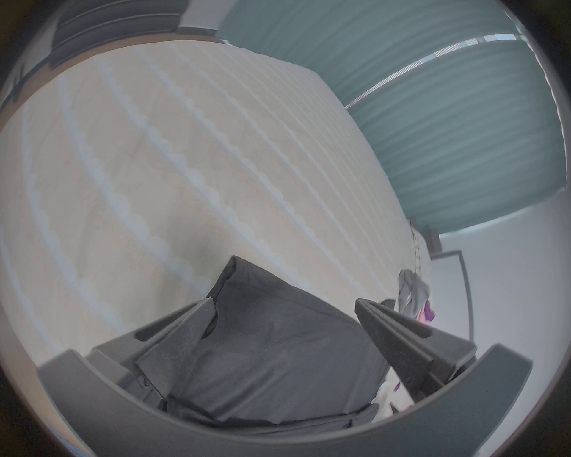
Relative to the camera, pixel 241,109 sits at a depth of 22.9 cm.
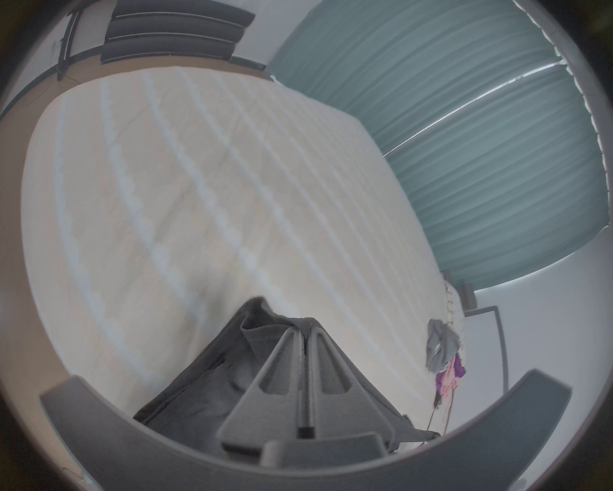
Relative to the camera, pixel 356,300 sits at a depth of 29.3 cm.
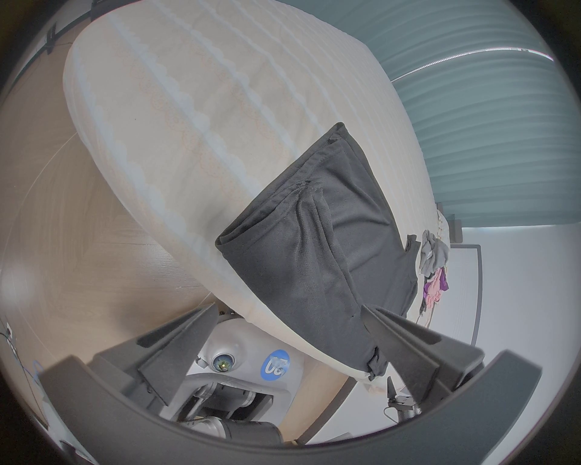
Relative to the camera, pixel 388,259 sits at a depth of 32.8 cm.
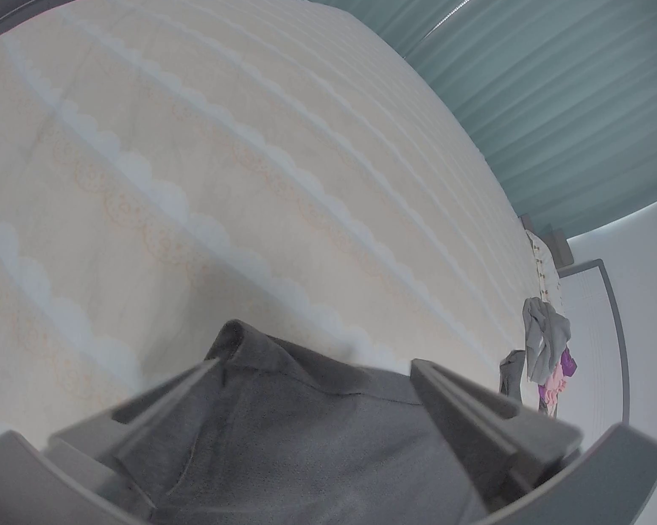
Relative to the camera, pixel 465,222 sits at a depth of 34.0 cm.
